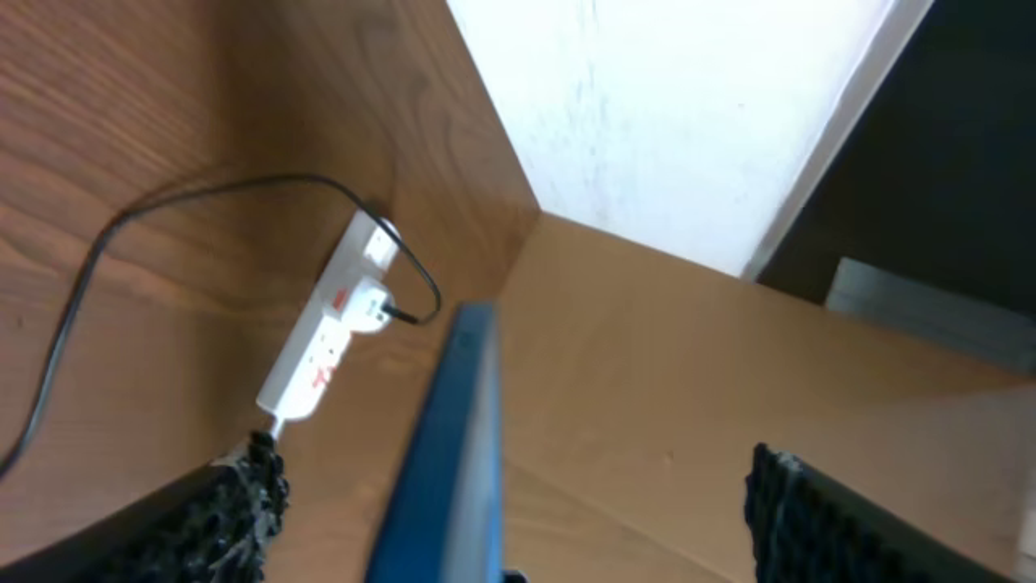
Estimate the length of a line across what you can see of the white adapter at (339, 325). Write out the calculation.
Real span ≈ 19.6 cm
Endpoints: (289, 420), (388, 236)
Span in the image = sqrt((388 - 289)^2 + (420 - 236)^2) = 209 px
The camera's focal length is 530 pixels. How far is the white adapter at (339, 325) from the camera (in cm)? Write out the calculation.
Depth = focal length * real span / span in the image = 530 * 19.6 / 209 = 49.7 cm
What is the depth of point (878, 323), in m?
0.739
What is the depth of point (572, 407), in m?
0.824
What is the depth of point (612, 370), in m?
0.824
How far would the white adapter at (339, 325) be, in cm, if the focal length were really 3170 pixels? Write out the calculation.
Depth = focal length * real span / span in the image = 3170 * 19.6 / 209 = 297.3 cm
